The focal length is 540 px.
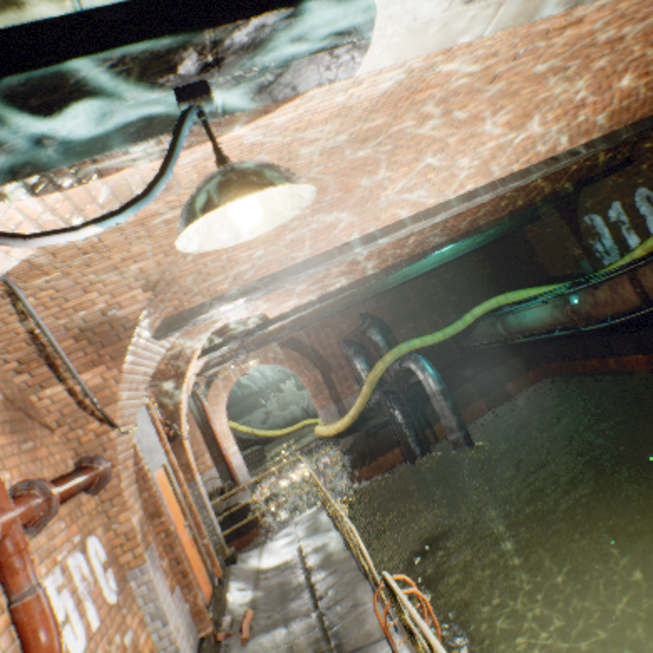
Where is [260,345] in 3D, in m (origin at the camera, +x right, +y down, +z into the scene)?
(-1.85, 0.47, 16.38)

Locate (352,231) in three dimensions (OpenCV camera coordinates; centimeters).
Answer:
(34, -118, 648)

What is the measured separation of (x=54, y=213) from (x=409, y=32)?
1.89 m

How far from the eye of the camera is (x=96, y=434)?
5.91 meters

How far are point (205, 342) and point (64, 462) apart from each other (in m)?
5.32

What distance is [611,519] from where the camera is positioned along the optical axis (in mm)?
16352

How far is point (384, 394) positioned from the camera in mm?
18956

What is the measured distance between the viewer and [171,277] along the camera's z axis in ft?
17.5

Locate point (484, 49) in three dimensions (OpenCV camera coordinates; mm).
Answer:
(1037, -1816, 3213)

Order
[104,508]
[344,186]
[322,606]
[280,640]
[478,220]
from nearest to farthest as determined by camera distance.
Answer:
[344,186], [104,508], [280,640], [322,606], [478,220]

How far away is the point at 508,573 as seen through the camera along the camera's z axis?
16.9 meters

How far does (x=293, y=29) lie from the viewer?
1.67 meters

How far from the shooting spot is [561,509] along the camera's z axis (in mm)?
18323

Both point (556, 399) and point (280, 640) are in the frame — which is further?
point (556, 399)

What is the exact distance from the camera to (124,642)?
536cm

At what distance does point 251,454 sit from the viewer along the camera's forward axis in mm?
25830

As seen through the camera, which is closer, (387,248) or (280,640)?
(280,640)

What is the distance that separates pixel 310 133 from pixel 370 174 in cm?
172

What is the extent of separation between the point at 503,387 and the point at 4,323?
707 inches

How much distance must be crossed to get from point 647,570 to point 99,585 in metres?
13.9

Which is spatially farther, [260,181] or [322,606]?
[322,606]

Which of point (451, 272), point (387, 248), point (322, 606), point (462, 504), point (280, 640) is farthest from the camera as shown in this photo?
point (451, 272)

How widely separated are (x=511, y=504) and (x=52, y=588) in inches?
698
